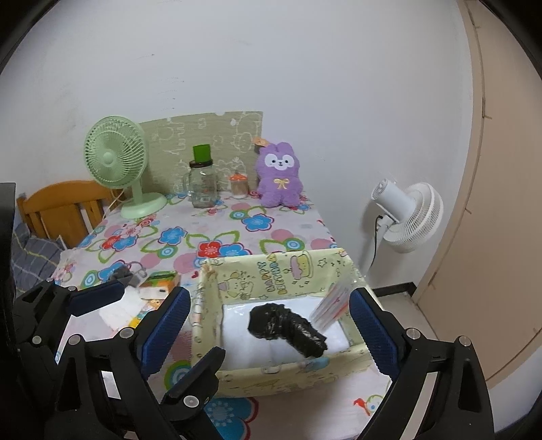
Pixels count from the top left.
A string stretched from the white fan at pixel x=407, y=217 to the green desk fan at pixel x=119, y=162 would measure 908 millimetres.
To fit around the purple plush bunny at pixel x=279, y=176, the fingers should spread 128 millimetres.
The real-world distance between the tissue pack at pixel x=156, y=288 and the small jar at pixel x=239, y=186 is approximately 441 millimetres.
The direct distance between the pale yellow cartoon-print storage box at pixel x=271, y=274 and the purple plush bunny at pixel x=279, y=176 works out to 389 millimetres.
